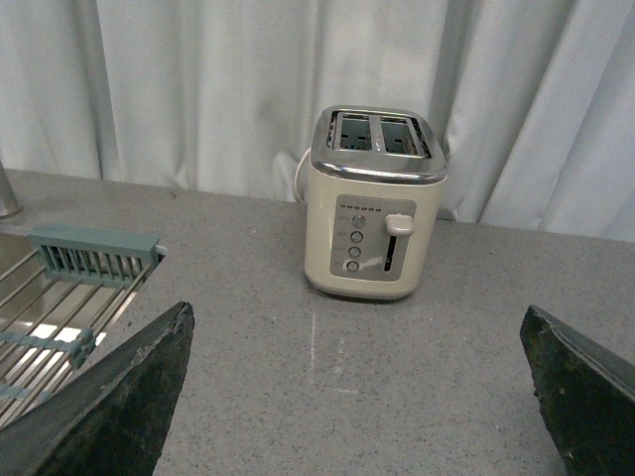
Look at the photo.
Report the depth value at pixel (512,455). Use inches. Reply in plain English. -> Pixel (512,455) appears at a camera distance of 13.7 inches.
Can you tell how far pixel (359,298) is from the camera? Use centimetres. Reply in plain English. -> Looking through the camera, pixel (359,298) is about 50.3 centimetres away.
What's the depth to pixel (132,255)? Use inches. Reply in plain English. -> Pixel (132,255) sits 22.4 inches from the camera.
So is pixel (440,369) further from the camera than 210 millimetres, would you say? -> yep
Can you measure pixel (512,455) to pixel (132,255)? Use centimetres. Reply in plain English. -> Pixel (132,255) lies at a distance from pixel (512,455) of about 52.1 centimetres.
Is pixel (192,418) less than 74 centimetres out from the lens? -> yep
